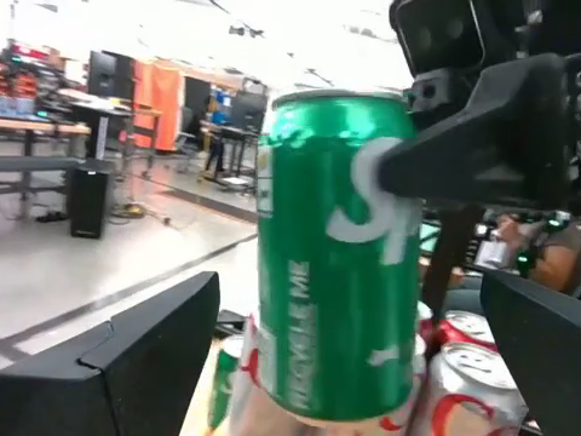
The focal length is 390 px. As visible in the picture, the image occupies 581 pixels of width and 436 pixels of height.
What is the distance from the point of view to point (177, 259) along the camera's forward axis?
3256 mm

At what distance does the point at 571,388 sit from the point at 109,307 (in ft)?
8.607

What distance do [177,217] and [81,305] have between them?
203.7cm

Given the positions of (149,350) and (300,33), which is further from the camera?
(300,33)

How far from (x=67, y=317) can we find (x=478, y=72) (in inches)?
96.73

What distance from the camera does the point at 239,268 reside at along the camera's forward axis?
3325mm

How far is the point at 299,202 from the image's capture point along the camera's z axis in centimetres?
13.5

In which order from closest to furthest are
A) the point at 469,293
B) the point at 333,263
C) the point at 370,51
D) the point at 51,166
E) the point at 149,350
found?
the point at 149,350
the point at 333,263
the point at 469,293
the point at 51,166
the point at 370,51

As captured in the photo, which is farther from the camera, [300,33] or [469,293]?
[300,33]

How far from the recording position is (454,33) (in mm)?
195

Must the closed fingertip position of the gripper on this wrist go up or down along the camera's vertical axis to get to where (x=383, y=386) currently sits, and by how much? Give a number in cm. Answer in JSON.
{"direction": "down", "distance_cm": 4.2}

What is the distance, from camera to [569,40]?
204mm

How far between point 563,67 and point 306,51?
5577mm

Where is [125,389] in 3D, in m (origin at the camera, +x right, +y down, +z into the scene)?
(-0.027, 0.028, 0.065)

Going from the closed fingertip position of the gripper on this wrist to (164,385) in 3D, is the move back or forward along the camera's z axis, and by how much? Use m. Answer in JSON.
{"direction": "back", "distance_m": 0.031}

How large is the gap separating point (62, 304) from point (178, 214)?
2171 millimetres

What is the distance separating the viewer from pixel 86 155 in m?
3.778

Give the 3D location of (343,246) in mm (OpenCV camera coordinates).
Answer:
(18, 10, 134)

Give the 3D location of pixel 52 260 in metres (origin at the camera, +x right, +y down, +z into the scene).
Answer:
(-1.628, 0.297, 2.798)

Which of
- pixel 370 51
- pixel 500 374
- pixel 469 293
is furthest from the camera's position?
pixel 370 51

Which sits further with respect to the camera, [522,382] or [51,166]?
[51,166]

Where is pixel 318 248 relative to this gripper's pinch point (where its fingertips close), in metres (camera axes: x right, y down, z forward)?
(-0.008, -0.009, 0.026)

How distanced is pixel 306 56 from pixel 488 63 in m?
5.505

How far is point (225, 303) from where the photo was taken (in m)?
2.696

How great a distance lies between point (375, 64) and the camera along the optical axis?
5189mm

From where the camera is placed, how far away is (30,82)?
3631 mm

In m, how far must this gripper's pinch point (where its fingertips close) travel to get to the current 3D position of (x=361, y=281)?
0.028
